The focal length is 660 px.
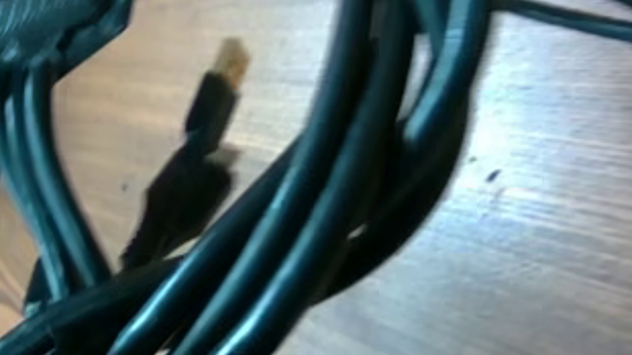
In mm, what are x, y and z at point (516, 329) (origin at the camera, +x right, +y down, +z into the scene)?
(82, 64, 304)

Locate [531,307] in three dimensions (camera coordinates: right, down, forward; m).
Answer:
(0.087, 0.054, 0.302)

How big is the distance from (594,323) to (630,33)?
11.7cm

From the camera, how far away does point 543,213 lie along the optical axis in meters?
0.305

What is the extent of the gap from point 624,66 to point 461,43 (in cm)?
22.0

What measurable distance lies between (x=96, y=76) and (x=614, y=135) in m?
0.451

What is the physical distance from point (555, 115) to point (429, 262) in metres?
0.087

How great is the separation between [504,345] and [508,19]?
0.486 ft

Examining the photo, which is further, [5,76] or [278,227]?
[5,76]

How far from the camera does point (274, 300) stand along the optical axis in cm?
9.5

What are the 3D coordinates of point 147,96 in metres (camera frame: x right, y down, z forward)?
(-0.139, -0.067, 0.533)

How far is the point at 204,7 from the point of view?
499 mm

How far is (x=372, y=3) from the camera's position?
4.17 inches

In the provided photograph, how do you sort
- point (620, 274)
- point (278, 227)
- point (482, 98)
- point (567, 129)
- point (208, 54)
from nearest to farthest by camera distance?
point (278, 227) < point (620, 274) < point (567, 129) < point (482, 98) < point (208, 54)

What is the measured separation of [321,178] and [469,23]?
31mm

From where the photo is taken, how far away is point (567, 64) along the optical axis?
31.0cm

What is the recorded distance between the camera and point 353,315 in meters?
0.360

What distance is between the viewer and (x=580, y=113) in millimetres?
303

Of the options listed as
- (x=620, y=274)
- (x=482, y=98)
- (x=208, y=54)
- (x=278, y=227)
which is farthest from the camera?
(x=208, y=54)

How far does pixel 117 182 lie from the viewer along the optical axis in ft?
1.777

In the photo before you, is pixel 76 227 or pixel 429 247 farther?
pixel 429 247

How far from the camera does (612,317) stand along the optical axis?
28.2cm
